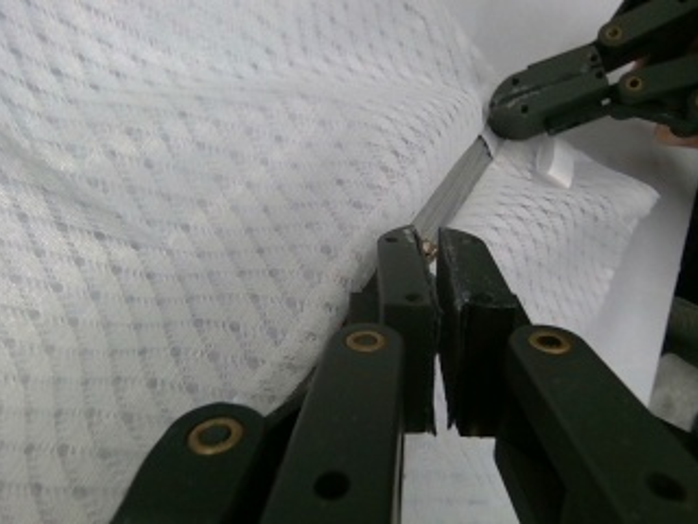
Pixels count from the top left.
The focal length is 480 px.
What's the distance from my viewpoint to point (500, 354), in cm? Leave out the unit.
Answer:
7.9
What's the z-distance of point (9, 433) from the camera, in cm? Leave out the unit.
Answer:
9.8
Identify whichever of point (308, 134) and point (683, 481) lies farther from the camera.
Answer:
point (308, 134)
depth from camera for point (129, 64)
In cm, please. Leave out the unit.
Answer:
12.4
